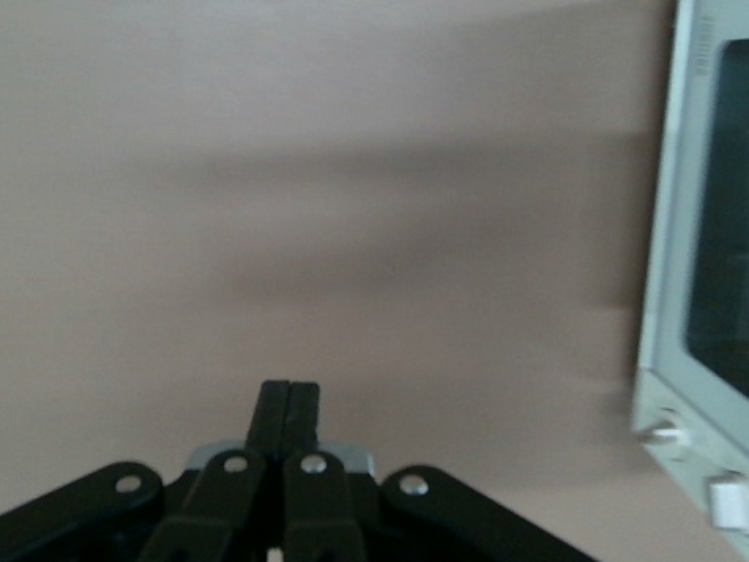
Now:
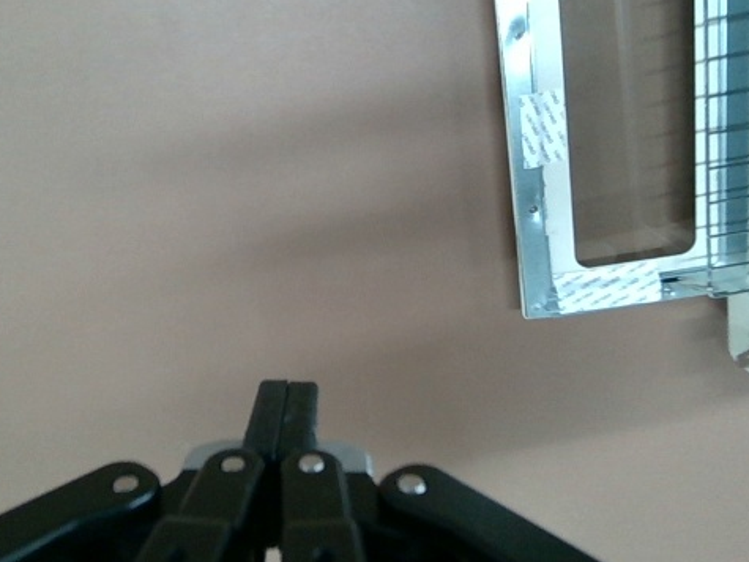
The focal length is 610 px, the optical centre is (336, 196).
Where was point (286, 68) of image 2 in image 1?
[275, 100]
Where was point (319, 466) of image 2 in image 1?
on the gripper
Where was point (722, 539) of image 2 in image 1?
out of view
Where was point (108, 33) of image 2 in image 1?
[115, 37]
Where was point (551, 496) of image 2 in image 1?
hidden
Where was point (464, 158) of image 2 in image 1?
[423, 211]
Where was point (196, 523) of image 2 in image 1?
on the gripper
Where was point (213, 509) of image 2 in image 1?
on the gripper
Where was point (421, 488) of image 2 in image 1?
on the gripper
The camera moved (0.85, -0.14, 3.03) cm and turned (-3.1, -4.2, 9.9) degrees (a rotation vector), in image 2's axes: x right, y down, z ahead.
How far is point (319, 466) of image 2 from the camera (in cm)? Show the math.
Same point in image 1: it moves with the camera, so can't triangulate
Estimated depth: about 10.6 cm
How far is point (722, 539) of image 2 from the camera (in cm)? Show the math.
Same point in image 1: out of view, so can't triangulate
Estimated depth: about 54.8 cm
